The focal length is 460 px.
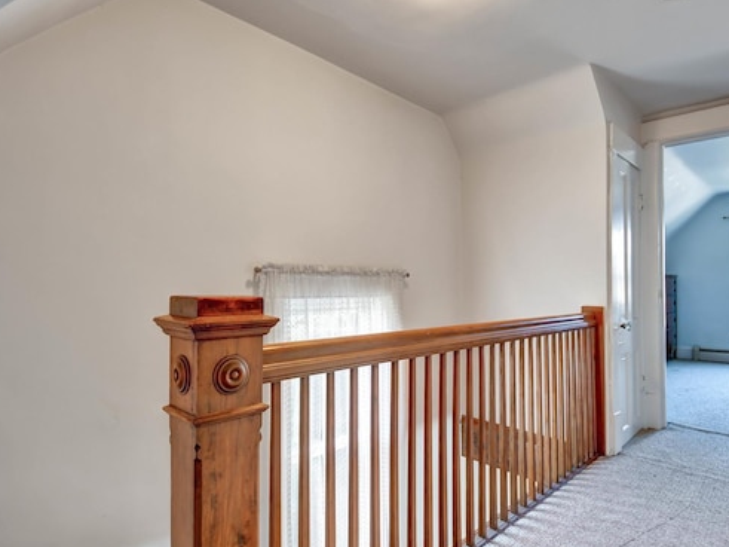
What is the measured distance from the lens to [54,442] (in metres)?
1.84

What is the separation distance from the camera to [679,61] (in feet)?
8.14

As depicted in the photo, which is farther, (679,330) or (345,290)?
(679,330)

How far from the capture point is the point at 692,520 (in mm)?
1928

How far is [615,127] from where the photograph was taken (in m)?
2.82

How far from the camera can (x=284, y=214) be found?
101 inches

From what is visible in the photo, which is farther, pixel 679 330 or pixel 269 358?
pixel 679 330

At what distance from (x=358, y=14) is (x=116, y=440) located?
217 cm

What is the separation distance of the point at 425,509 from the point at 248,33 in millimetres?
2355

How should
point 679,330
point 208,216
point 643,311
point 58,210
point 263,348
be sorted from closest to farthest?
point 263,348, point 58,210, point 208,216, point 643,311, point 679,330

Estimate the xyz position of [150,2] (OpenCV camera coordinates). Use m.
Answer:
(-0.93, -1.20, 2.11)

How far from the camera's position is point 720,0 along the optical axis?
194 cm

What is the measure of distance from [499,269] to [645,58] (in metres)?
1.60

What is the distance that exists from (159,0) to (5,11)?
0.83 metres

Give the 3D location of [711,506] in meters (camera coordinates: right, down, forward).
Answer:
(1.62, 1.08, 2.04)

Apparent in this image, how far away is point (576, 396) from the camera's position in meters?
2.55

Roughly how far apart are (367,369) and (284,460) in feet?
2.21

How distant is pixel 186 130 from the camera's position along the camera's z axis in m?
2.21

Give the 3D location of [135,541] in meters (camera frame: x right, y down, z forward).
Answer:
(-0.93, 1.10, 2.02)

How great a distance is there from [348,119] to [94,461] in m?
2.17

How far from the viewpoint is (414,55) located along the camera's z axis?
261cm

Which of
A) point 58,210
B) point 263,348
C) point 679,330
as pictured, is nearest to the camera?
point 263,348

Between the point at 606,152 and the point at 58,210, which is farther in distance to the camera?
the point at 606,152
